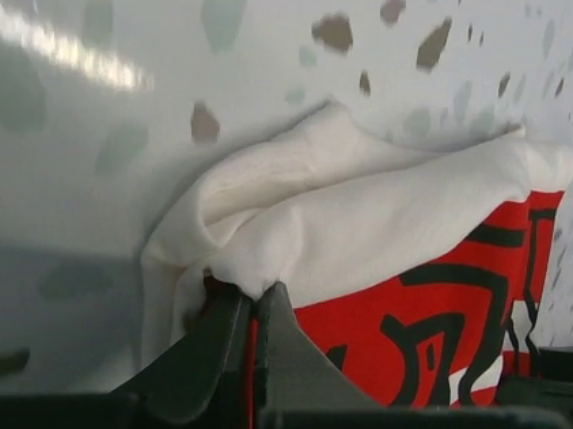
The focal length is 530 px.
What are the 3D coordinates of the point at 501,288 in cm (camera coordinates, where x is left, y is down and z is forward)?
(-10.2, 3.5, 25.1)

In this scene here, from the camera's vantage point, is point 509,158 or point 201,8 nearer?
point 201,8

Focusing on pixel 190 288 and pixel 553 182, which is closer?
pixel 190 288

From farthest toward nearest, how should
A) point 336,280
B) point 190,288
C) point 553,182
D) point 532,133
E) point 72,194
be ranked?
point 532,133, point 553,182, point 336,280, point 190,288, point 72,194

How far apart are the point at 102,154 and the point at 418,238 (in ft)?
0.361

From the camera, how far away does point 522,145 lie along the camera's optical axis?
24.7 cm

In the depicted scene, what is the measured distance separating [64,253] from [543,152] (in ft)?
0.756

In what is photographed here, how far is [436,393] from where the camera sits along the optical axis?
0.241 meters

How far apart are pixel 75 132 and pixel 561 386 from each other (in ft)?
0.786

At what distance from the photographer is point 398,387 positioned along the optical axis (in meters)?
0.220

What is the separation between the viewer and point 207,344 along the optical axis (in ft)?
0.319

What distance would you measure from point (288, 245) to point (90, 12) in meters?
0.076

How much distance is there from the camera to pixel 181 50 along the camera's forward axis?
12.0cm

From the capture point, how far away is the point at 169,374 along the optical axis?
0.274ft

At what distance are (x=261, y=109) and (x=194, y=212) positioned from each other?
3.5cm

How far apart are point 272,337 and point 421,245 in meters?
0.096

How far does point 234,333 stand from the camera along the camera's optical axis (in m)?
0.103

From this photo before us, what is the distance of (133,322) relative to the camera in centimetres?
13.5

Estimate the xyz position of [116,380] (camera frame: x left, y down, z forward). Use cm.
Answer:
(4.4, 4.3, 13.7)

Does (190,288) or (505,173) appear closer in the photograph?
(190,288)

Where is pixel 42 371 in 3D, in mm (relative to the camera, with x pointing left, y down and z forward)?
(55, 36, 120)

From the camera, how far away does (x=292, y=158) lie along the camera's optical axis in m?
0.154

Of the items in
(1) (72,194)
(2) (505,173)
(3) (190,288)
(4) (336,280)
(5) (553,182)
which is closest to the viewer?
(1) (72,194)
